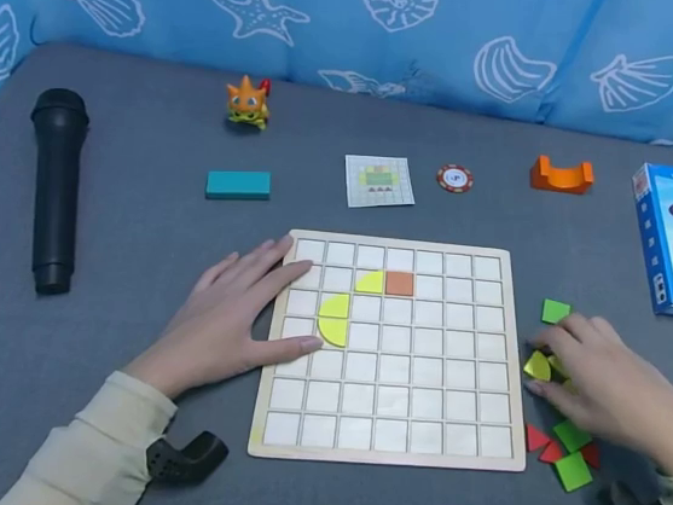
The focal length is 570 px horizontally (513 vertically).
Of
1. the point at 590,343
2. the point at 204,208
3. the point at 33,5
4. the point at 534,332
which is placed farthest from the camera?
the point at 33,5

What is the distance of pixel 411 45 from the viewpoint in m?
0.616

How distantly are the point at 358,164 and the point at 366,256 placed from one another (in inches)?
4.79

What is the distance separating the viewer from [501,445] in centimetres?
48.3

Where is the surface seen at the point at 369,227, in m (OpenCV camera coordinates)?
(0.034, -0.029, 0.588)

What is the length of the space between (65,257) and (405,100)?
0.410 m

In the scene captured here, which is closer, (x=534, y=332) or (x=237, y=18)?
(x=534, y=332)

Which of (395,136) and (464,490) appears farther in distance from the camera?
(395,136)

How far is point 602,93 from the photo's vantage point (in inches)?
23.28

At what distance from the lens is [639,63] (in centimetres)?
55.0

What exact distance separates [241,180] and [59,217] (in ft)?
0.544

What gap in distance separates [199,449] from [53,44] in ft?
1.863

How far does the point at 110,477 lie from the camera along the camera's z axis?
1.353 feet

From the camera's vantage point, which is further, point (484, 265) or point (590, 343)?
point (484, 265)

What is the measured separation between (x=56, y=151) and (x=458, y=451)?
48.1 cm

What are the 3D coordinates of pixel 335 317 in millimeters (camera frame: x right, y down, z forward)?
(1, 64, 533)

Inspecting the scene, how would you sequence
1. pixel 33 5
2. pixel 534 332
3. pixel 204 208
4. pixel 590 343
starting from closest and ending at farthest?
pixel 590 343 → pixel 534 332 → pixel 204 208 → pixel 33 5

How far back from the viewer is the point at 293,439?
48.9cm

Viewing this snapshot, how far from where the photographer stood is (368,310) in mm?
541

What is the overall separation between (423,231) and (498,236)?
80 millimetres

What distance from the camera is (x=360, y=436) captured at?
1.607ft

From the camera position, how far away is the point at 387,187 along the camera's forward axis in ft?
2.002

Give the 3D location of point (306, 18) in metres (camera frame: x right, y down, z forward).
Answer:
(-0.032, -0.277, 0.595)
